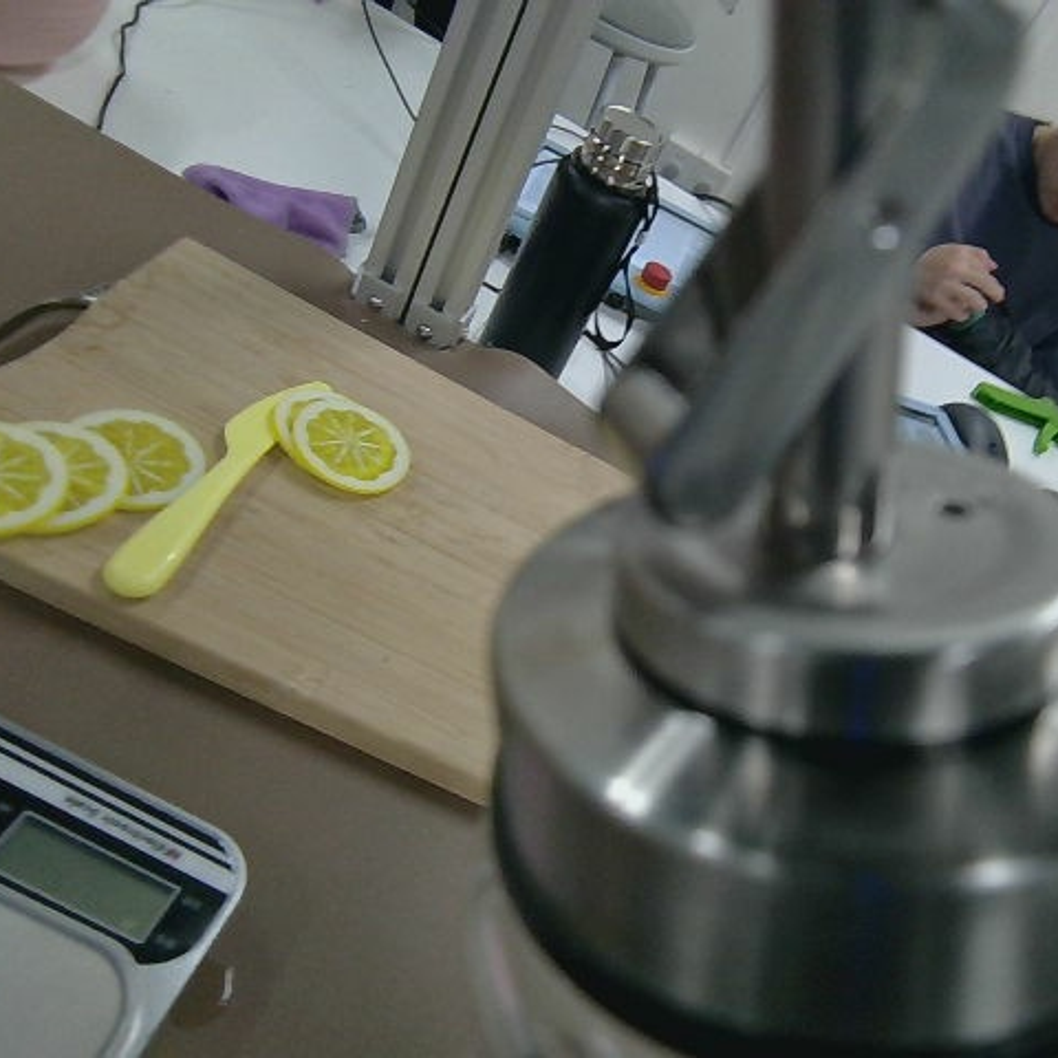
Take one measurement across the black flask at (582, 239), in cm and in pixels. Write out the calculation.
Actual span ≈ 6.7 cm
Edges: (537, 217), (621, 259)
Apparent span = sqrt((621 - 537)^2 + (259 - 217)^2) = 94 px
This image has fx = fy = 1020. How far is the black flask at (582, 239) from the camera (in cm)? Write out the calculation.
Distance = focal length * actual span / apparent span = 1020 * 6.7 / 94 = 72.7 cm
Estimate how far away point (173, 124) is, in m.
0.849
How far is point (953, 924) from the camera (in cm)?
12.0
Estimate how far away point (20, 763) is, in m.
0.335
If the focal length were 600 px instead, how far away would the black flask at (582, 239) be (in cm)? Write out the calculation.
Distance = focal length * actual span / apparent span = 600 * 6.7 / 94 = 42.8 cm
